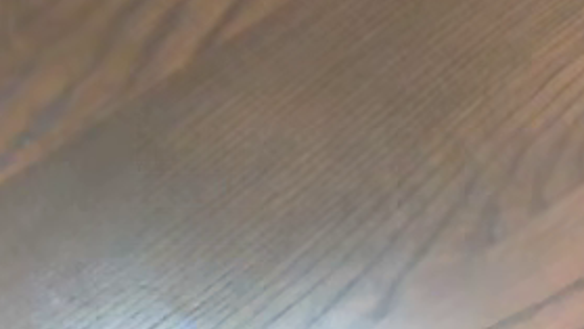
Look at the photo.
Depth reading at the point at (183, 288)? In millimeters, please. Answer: 379 millimetres
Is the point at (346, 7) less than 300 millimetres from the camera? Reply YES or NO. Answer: NO
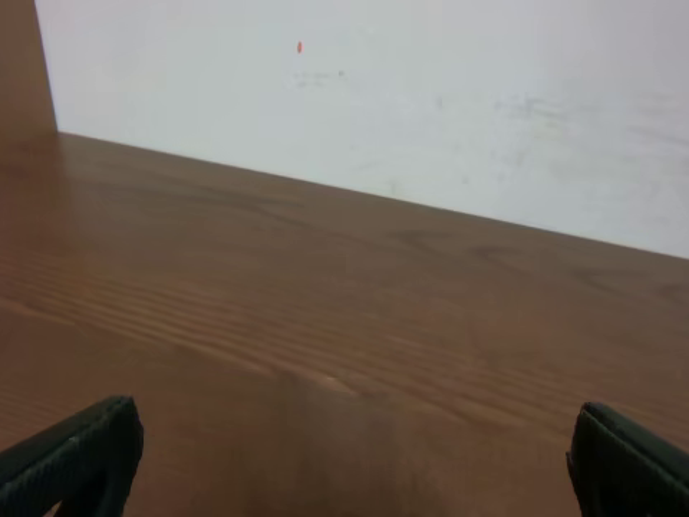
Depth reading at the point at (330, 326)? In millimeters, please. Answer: 379 millimetres
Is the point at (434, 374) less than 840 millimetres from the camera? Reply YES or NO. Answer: YES
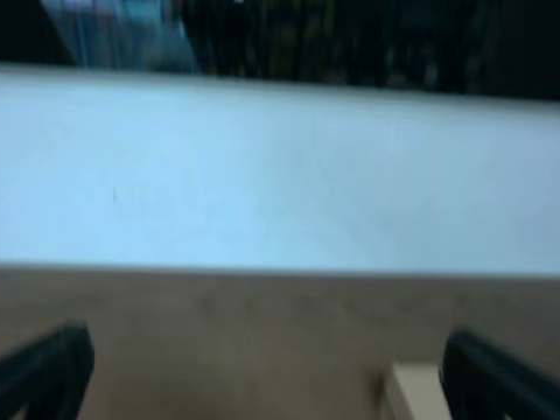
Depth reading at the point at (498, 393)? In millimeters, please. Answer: 74 millimetres
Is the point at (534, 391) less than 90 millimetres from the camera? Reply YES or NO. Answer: YES
